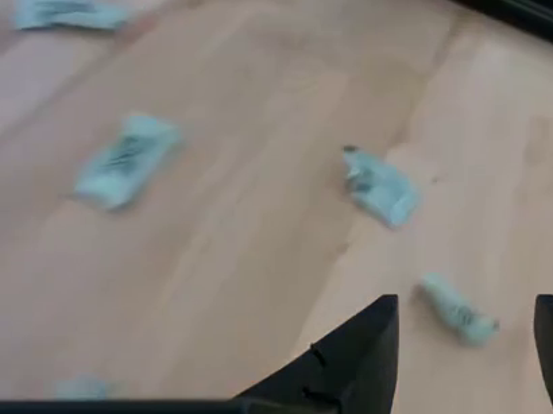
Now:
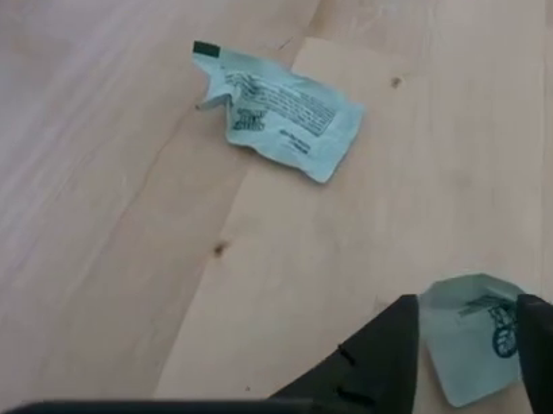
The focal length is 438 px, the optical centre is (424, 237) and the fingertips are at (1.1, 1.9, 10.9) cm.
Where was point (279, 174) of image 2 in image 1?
[372, 219]
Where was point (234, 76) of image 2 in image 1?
[361, 164]
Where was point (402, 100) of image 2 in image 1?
[436, 191]
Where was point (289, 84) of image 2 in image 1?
[386, 172]
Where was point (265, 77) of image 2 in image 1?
[375, 167]
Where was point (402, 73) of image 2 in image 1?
[438, 177]
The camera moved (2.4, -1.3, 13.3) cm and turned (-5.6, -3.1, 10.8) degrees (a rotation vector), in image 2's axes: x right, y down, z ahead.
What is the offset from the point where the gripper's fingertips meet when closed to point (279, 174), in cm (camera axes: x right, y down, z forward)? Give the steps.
Same point in image 1: (372, 219)
Lens distortion: small
With the camera's turn undone = (372, 219) rotated by (5.6, 3.1, -10.8) degrees = (389, 184)
Parallax in x = 389 - 279 = 110 px
Pixels from centre = 389 - 424 = -35 px
Depth = (focal length * move right - pixels from centre * move ahead) / parallax = (438 * 2.4 - (-35) * 13.3) / 110 = (1051.2 - (-465.5)) / 110 = 1516.7 / 110 = 13.8 cm
Right of the camera = (x - centre x) * depth / focal length = (279 - 424) * 13.8 / 438 = -4.6 cm
Down from the camera = (y - centre y) * depth / focal length = (174 - 237) * 13.8 / 438 = -2.0 cm
From the fingertips = (right, down, depth) - fingertips = (-4.6, -2.0, 13.8) - (1.1, 1.9, 10.9) = (-5.7, -3.9, 2.9) cm
Between the fingers? no
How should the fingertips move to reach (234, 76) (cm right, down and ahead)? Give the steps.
Same point in image 1: (361, 164)
Lens distortion: small
With the camera's turn undone = (361, 164) rotated by (5.6, 3.1, -10.8) degrees = (367, 131)
Parallax in x = 367 - 234 = 133 px
Pixels from centre = 367 - 424 = -57 px
Depth = (focal length * move right - pixels from centre * move ahead) / parallax = (438 * 2.4 - (-57) * 13.3) / 133 = (1051.2 - (-758.1)) / 133 = 1809.3 / 133 = 13.6 cm
Right of the camera = (x - centre x) * depth / focal length = (234 - 424) * 13.6 / 438 = -5.9 cm
Down from the camera = (y - centre y) * depth / focal length = (76 - 237) * 13.6 / 438 = -5.0 cm
From the fingertips = (right, down, depth) - fingertips = (-5.9, -5.0, 13.6) - (1.1, 1.9, 10.9) = (-7.0, -6.9, 2.7) cm
Between the fingers? no
